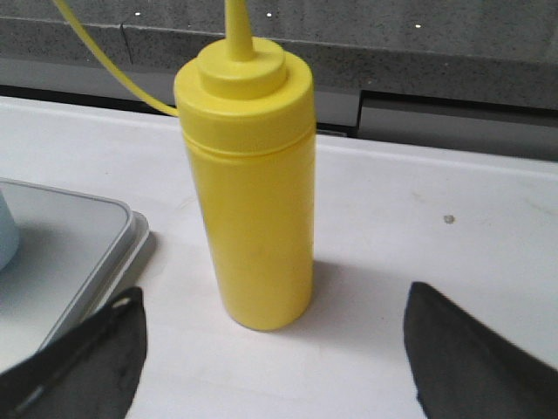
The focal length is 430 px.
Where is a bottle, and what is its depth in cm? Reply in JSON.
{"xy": [245, 93], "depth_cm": 16.7}
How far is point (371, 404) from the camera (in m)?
0.24
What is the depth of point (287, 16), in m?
0.41
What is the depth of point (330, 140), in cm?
42.0
